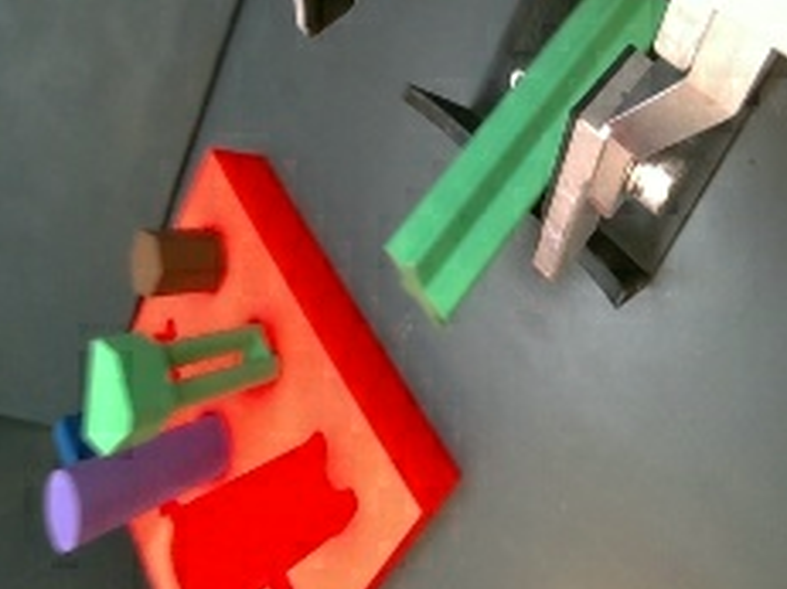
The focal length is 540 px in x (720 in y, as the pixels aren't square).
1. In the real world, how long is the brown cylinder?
5.6 cm
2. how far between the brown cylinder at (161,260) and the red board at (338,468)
14.1 cm
